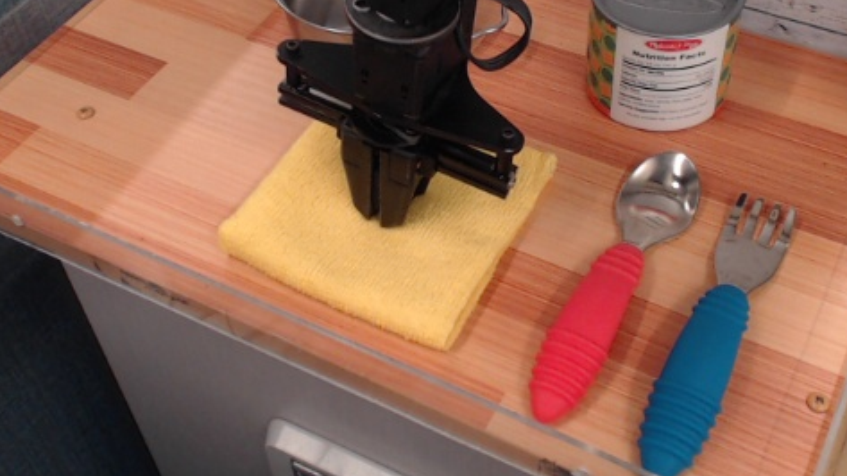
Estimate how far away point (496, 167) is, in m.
0.413
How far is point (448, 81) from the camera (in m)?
0.420
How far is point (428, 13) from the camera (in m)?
0.371
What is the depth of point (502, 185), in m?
0.415
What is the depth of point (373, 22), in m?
0.372
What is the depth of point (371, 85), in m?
0.401
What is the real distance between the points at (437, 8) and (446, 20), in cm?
0.5
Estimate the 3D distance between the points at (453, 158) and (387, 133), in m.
0.029
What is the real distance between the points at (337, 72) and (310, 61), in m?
0.012
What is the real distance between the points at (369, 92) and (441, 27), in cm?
4.6
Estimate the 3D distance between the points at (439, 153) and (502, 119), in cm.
2.9
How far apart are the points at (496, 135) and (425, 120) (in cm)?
2.7
